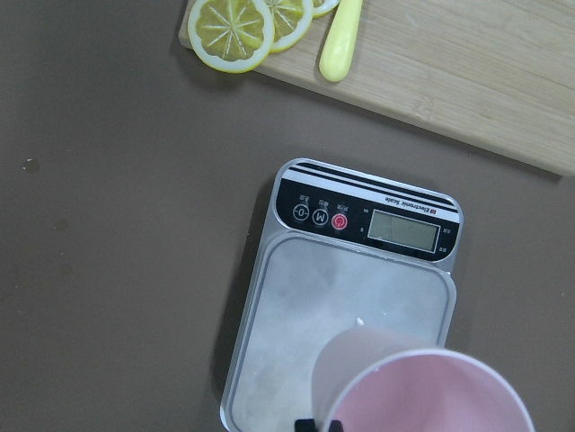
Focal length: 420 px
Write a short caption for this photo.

Pink cup held above an electronic scale

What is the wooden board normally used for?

Cutting food on

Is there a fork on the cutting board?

No, there is no fork visible on the cutting board.

Work out how far the cup @ x=422, y=396 is from the camera's viewpoint. Answer in cm. Format: JSON

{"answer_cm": 22.1}

